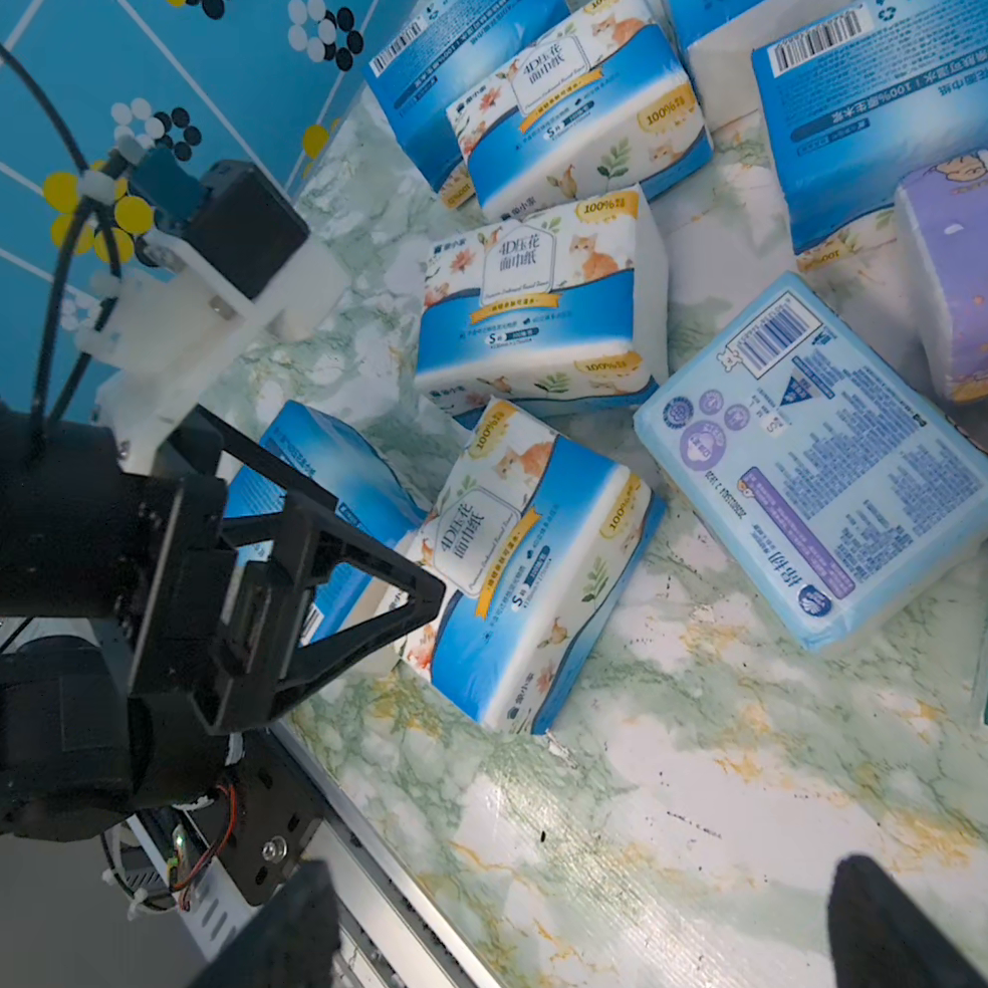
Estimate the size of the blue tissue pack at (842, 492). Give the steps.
Real span: about 13.5 cm
Edge pixels: (706, 347), (928, 584)
Apparent span = sqrt((928 - 706)^2 + (584 - 347)^2) = 325 px
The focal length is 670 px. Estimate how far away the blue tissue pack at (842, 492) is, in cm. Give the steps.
Depth = focal length * real span / apparent span = 670 * 13.5 / 325 = 27.8 cm
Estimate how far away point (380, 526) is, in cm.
35.8
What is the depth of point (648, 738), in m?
0.337
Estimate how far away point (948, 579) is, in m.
0.303
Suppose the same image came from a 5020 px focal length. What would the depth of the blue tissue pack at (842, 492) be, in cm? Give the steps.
Depth = focal length * real span / apparent span = 5020 * 13.5 / 325 = 208.5 cm
